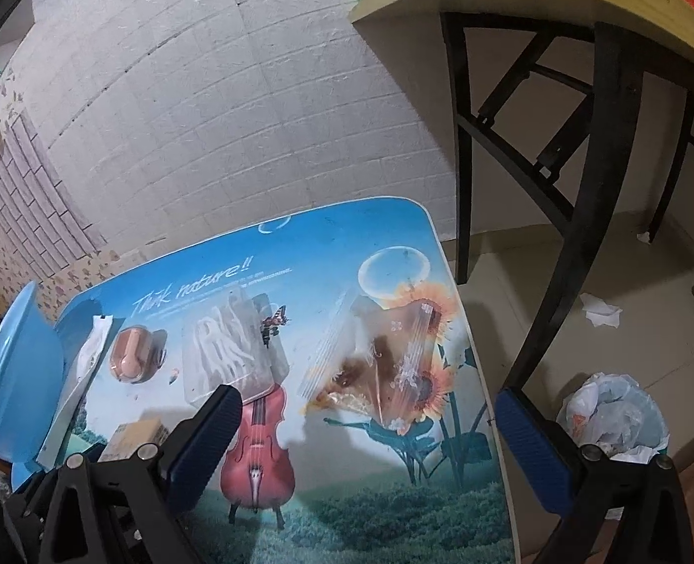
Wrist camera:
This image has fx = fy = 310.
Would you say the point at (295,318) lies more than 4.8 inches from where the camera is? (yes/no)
Yes.

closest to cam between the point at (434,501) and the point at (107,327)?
The point at (434,501).

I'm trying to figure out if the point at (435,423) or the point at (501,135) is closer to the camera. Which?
The point at (435,423).

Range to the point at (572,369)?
23.2 inches.

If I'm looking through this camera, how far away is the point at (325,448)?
5.4 inches.

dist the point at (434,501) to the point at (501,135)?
29.2 inches.

